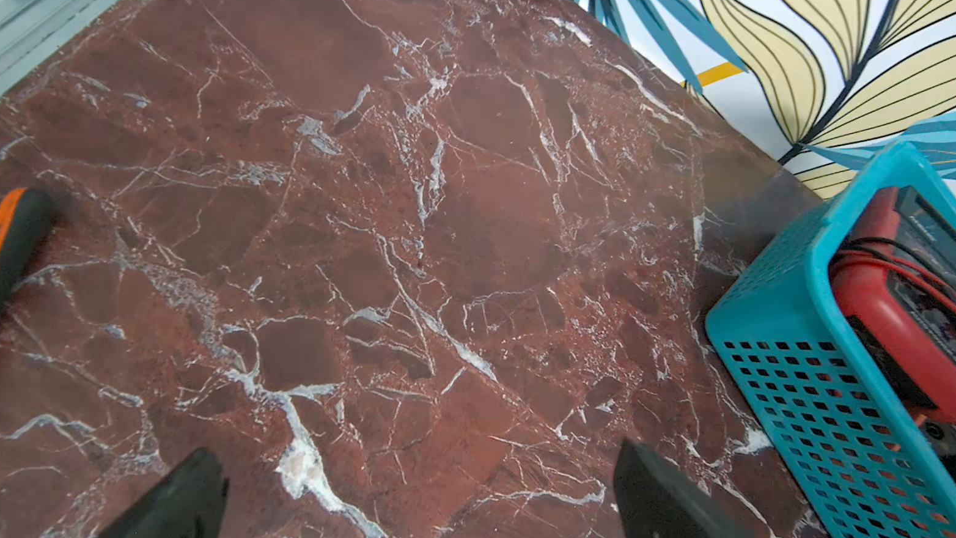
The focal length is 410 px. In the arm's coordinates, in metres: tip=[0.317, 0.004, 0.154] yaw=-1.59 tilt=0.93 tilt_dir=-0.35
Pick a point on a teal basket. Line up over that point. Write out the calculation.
Teal basket: pixel (896, 515)
Spot straight below the gripper: (311, 433)
Offset right in the image ~ 0.359 m
Offset up in the image ~ -0.047 m
Image right, in the arm's axes = (cos(yaw), sin(yaw)) = (cos(-1.59), sin(-1.59)) = (-0.019, -1.000)
Image up, in the arm's axes = (-sin(yaw), cos(yaw)) = (1.000, -0.019)
Move = offset right * image right + offset up * image up = 0.359 * (-0.019, -1.000) + (-0.047) * (1.000, -0.019) = (-0.054, -0.358) m
New position = tip + move = (0.317, 0.004) + (-0.054, -0.358) = (0.263, -0.354) m
Distance to move = sqrt((-0.054)**2 + (-0.358)**2) = 0.362 m
Lined up before the move (within 0.02 m)? 0.362 >= 0.02, so no
